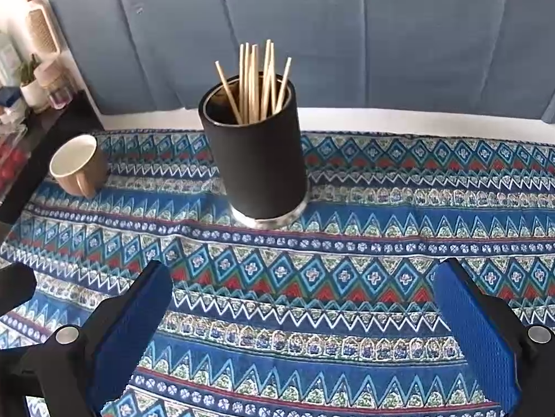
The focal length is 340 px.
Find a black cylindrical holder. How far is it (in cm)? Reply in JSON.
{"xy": [260, 164], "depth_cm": 36.8}
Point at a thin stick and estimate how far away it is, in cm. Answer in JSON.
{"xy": [226, 88], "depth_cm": 39.1}
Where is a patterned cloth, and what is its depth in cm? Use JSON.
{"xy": [304, 378], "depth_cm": 30.6}
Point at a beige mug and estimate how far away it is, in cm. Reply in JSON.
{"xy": [81, 151], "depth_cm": 50.8}
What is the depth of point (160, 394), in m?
0.295
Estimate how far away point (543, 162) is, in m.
0.456
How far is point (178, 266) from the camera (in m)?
0.408
